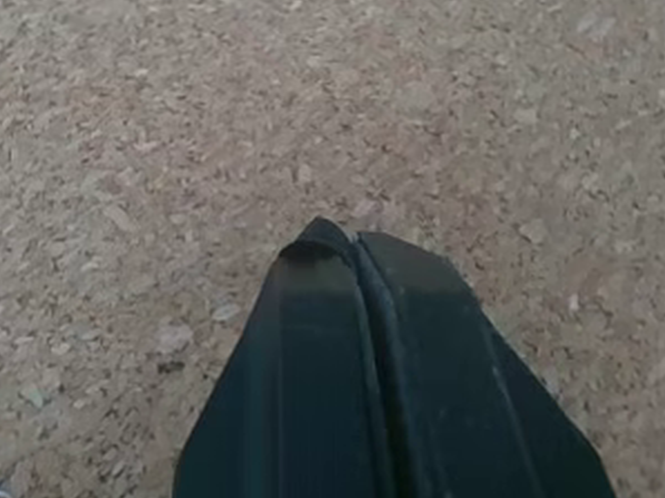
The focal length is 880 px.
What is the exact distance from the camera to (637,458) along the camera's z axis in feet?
0.322

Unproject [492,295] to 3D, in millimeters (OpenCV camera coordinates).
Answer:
(20, 6, 110)

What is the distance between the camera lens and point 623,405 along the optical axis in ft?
0.334

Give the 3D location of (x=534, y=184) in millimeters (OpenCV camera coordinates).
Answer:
(28, -9, 122)

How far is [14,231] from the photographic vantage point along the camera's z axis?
110 millimetres

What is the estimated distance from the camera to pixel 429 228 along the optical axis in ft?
0.379

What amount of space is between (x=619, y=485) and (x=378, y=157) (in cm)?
5.2

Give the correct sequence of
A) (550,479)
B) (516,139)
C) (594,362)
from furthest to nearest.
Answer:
(516,139)
(594,362)
(550,479)

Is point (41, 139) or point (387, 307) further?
point (41, 139)

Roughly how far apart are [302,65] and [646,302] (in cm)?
6.0

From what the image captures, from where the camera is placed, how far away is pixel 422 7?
0.145 metres

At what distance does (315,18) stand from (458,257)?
0.168 feet

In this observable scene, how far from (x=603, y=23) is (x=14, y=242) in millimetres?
99

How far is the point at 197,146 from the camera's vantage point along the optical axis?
0.399ft

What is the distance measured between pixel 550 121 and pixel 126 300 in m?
0.067

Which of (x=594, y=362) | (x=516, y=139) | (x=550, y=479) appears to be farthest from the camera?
(x=516, y=139)

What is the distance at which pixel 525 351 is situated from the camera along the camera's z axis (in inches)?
4.15

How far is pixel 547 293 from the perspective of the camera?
0.111 m

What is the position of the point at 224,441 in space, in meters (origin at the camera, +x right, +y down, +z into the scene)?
(-0.009, 0.015, 0.071)

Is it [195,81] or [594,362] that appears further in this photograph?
[195,81]

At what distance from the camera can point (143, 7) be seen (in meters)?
0.140

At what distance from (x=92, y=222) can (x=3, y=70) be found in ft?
0.113

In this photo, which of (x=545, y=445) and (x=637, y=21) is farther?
(x=637, y=21)
